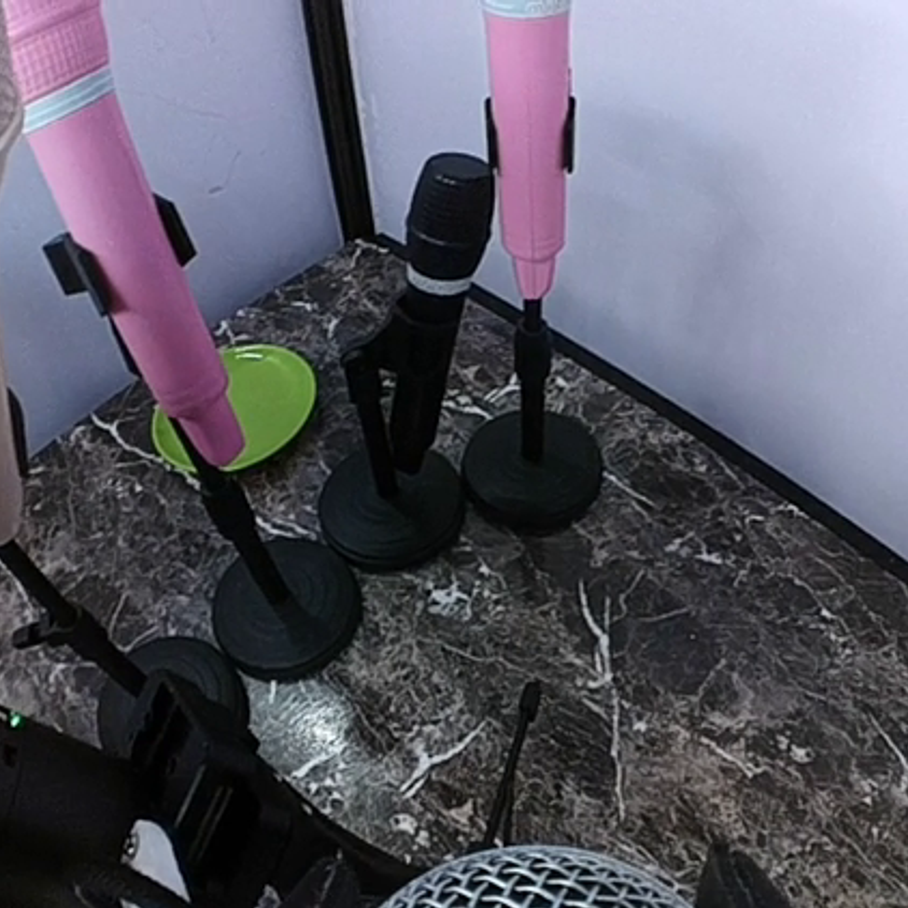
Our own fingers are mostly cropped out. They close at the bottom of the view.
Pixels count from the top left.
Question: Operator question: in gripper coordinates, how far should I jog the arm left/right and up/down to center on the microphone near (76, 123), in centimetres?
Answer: Aligning the claw with the microphone near (76, 123) in the gripper's frame takes 14.6 cm left and 12.3 cm up.

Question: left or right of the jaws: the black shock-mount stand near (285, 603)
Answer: In the photo, the black shock-mount stand near (285, 603) is found to the left of the gripper.

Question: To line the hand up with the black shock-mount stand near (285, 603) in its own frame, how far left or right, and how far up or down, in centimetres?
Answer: The sideways and vertical offset from the gripper's axis to the black shock-mount stand near (285, 603) is 16.7 cm left and 17.5 cm down.

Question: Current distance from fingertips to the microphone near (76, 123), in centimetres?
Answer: The microphone near (76, 123) is located 24.8 cm from the end effector's fingertips.

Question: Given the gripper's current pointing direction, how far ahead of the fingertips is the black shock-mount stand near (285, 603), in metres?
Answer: For the fingertips to be even with the black shock-mount stand near (285, 603), the arm must advance 0.351 m.

